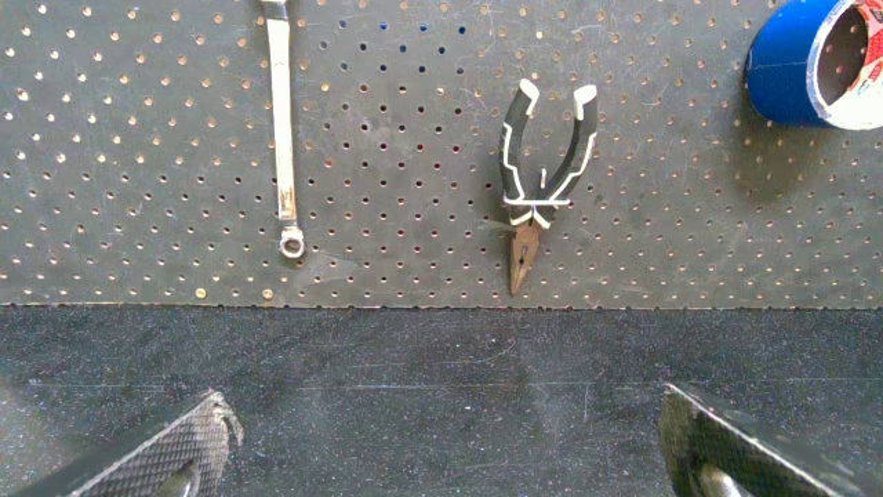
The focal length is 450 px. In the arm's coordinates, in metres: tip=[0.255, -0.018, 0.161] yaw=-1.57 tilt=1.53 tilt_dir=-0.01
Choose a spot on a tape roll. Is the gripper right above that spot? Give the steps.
Tape roll: at (814, 66)
Spot straight below the gripper: below the image
Gap right in the image ≈ 0.211 m
Gap up in the image ≈ 0.232 m
Image right, in the arm's axes = (cos(yaw), sin(yaw)) = (cos(-1.57), sin(-1.57)) = (0.001, -1.000)
Image up, in the arm's axes = (-sin(yaw), cos(yaw)) = (1.000, 0.001)
Move = gap right × image right + gap up × image up = 0.211 × (0.001, -1.000) + 0.232 × (1.000, 0.001) = (0.232, -0.211) m
New position = tip + move = (0.255, -0.018) + (0.232, -0.211) = (0.487, -0.229) m
Length of the move = √(0.232² + (-0.211)²) = 0.314 m
Lined up (within 0.02 m)? 0.314 ≥ 0.02, so no
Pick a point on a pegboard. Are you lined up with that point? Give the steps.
Pegboard: at (722, 216)
Spot straight below the gripper: below the image
Gap right in the image ≈ 0.218 m
Gap up in the image ≈ 0.266 m
Image right, in the arm's axes = (cos(yaw), sin(yaw)) = (cos(-1.57), sin(-1.57)) = (0.001, -1.000)
Image up, in the arm's axes = (-sin(yaw), cos(yaw)) = (1.000, 0.001)
Move = gap right × image right + gap up × image up = 0.218 × (0.001, -1.000) + 0.266 × (1.000, 0.001) = (0.266, -0.218) m
New position = tip + move = (0.255, -0.018) + (0.266, -0.218) = (0.521, -0.236) m
Length of the move = √(0.266² + (-0.218)²) = 0.344 m
Lined up (within 0.02 m)? 0.344 ≥ 0.02, so no
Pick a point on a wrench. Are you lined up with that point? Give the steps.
Wrench: at (290, 218)
Spot straight below the gripper: below the image
Gap right in the image ≈ -0.109 m
Gap up in the image ≈ 0.213 m
Image right, in the arm's axes = (cos(yaw), sin(yaw)) = (cos(-1.57), sin(-1.57)) = (0.001, -1.000)
Image up, in the arm's axes = (-sin(yaw), cos(yaw)) = (1.000, 0.001)
Move = gap right × image right + gap up × image up = -0.109 × (0.001, -1.000) + 0.213 × (1.000, 0.001) = (0.213, 0.109) m
New position = tip + move = (0.255, -0.018) + (0.213, 0.109) = (0.468, 0.091) m
Length of the move = √(0.213² + 0.109²) = 0.239 m
Lined up (within 0.02 m)? 0.239 ≥ 0.02, so no
